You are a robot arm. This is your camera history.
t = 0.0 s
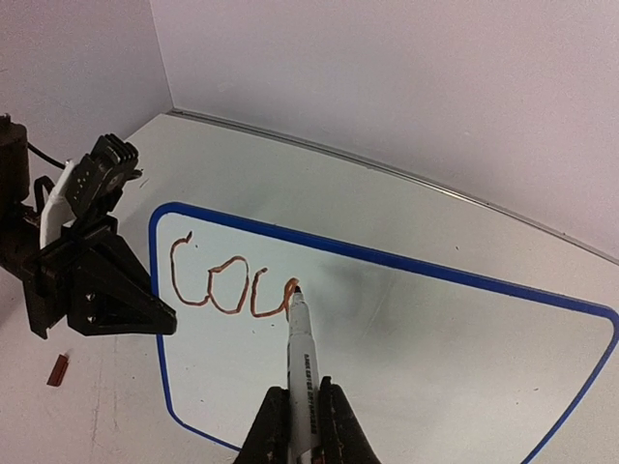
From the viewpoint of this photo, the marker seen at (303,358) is 0.103 meters away.
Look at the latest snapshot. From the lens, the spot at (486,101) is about 0.389 meters away.
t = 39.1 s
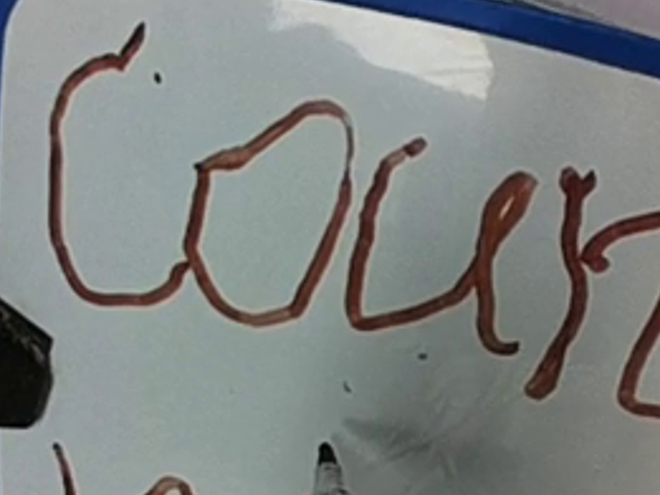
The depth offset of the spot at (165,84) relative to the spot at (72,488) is -0.032 meters.
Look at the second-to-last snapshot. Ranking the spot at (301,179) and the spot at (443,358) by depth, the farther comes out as the spot at (301,179).
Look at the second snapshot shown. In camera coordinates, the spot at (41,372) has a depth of 0.161 meters.
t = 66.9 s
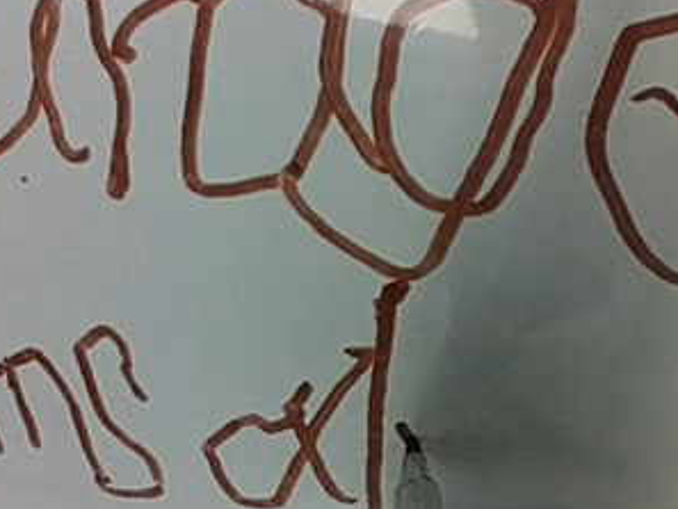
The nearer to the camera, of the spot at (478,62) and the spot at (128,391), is the spot at (478,62).
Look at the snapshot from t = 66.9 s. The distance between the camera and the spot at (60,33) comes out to 0.130 meters.
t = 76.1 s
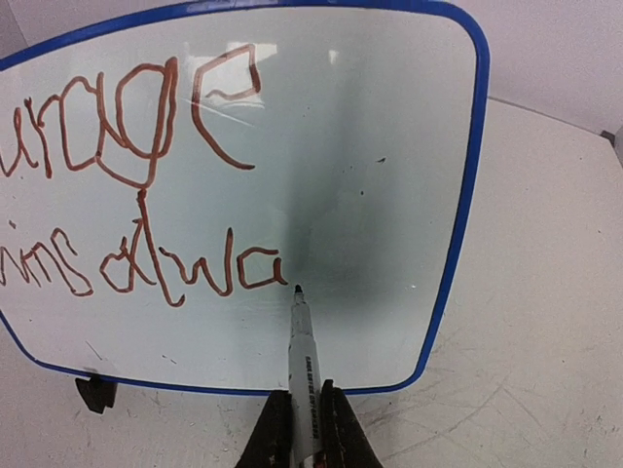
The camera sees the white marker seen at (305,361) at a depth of 0.103 meters.
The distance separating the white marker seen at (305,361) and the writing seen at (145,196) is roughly 0.095 meters.
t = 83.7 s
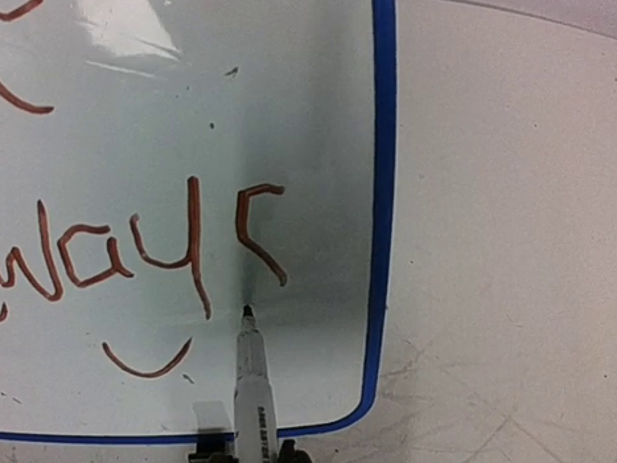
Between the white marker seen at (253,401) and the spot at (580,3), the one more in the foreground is the white marker seen at (253,401).
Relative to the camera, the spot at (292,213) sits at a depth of 0.131 meters.
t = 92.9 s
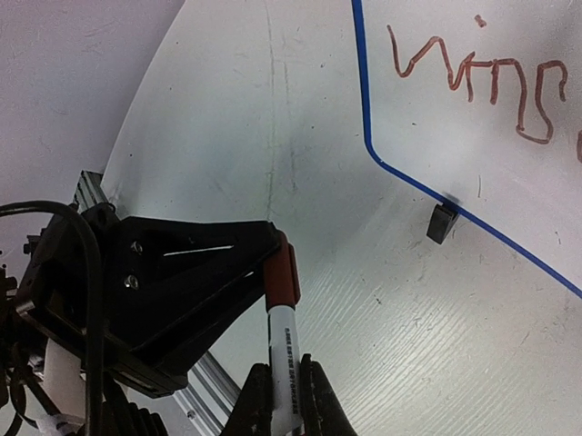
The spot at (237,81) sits 0.342 meters from the camera.
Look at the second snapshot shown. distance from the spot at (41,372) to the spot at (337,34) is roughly 0.085 meters
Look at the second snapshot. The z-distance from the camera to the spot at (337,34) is 0.133 meters.
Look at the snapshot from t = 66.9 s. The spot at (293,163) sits 0.130 meters from the camera.
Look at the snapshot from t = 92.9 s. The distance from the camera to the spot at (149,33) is 0.450 meters.
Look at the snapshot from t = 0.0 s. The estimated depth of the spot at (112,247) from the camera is 0.217 meters.
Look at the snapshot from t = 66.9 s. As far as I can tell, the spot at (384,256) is 0.133 meters from the camera.
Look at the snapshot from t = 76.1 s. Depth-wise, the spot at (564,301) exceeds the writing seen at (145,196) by 0.113 meters.
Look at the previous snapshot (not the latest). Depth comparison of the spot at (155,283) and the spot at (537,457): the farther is the spot at (537,457).
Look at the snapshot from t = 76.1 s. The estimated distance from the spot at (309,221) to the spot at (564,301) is 0.275 meters.
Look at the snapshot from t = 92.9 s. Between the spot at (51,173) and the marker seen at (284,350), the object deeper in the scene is the spot at (51,173).
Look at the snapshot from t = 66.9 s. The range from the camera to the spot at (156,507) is 0.169 meters.
